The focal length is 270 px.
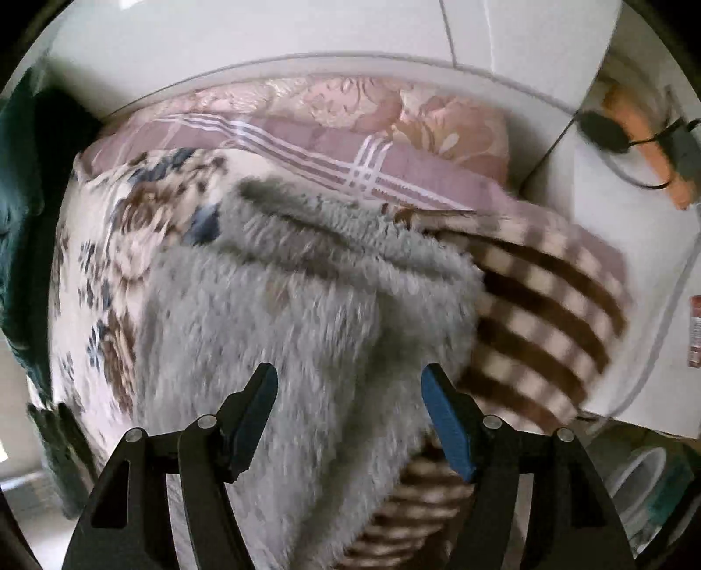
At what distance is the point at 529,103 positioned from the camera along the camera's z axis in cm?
17.2

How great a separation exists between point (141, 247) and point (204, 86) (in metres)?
0.268

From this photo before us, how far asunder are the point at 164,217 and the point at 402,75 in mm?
310

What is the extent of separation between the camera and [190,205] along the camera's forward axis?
255mm

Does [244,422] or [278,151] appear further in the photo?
[278,151]

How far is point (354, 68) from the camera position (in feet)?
0.723

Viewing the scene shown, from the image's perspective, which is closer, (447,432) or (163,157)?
(447,432)

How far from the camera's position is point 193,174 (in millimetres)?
261

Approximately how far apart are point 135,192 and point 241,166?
20.3 cm

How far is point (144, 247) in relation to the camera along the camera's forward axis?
262mm

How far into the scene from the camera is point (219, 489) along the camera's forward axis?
0.163 feet

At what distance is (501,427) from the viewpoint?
6.9cm

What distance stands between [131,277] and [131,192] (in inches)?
5.62

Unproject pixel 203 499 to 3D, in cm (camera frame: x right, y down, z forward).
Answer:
(-3.5, 4.9, 4.5)

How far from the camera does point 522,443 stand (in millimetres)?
65

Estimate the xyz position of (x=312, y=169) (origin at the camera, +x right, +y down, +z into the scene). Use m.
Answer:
(-0.033, -0.122, 0.237)

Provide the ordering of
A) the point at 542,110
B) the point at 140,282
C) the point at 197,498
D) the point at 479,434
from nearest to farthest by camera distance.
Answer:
the point at 197,498 < the point at 479,434 < the point at 542,110 < the point at 140,282
